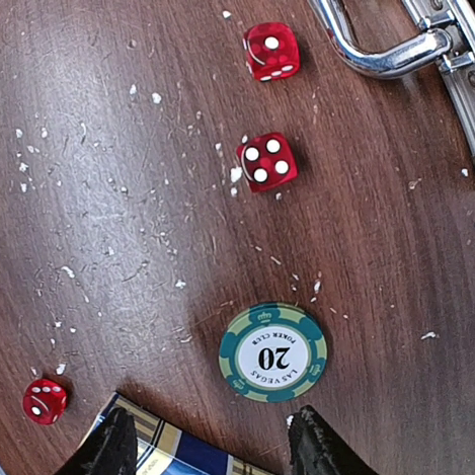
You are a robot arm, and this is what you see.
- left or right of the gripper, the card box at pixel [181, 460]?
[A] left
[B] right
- [A]
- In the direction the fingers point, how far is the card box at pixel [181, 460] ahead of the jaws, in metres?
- 0.011 metres
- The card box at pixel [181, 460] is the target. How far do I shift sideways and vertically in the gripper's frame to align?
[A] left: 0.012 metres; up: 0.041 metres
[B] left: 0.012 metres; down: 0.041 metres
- [B]
